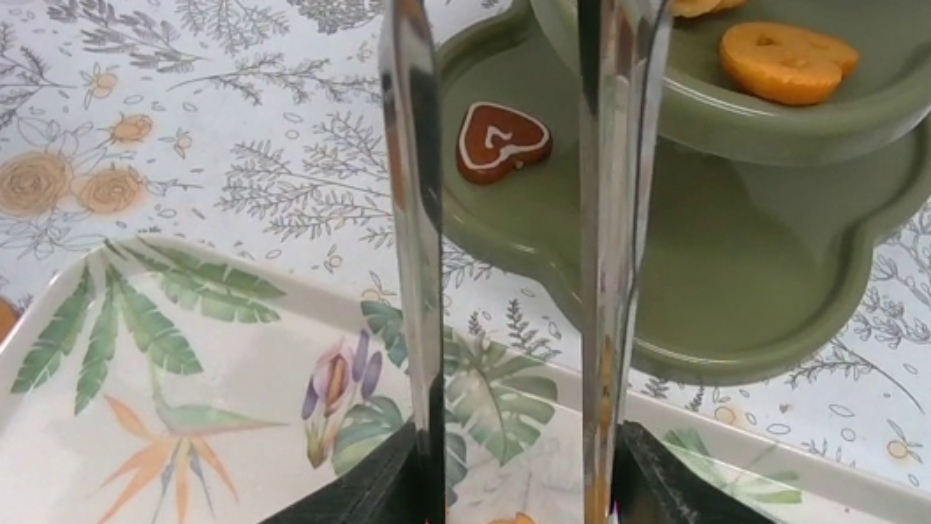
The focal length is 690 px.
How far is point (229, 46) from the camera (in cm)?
38.3
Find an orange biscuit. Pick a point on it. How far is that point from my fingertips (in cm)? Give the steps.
Where the fingertips would meet: at (522, 439), depth ~ 14.9 cm
Orange biscuit: at (792, 65), depth ~ 18.8 cm
Ahead = object depth - fingertip depth = 18.8 - 14.9 = 3.9 cm
Right of the fingertips ~ 7.4 cm
Down from the fingertips ~ -9.7 cm
Straight-line distance = sqrt(ahead**2 + right**2 + down**2) = sqrt(3.9**2 + 7.4**2 + (-9.7)**2) = 12.8 cm
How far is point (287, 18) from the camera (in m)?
0.393
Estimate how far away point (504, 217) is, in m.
0.340
